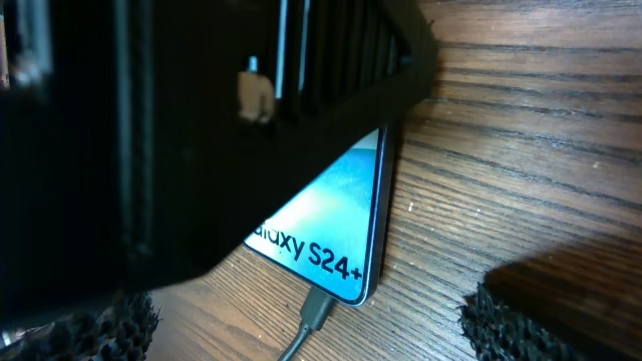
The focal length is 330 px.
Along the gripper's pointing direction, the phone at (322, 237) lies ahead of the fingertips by 3.0 centimetres.
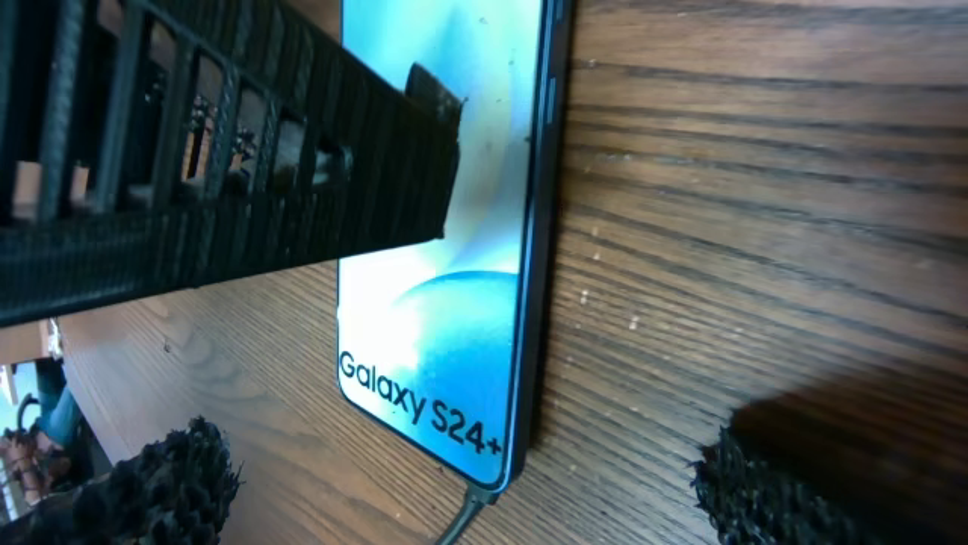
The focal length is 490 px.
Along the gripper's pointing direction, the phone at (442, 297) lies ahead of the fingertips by 4.3 centimetres.
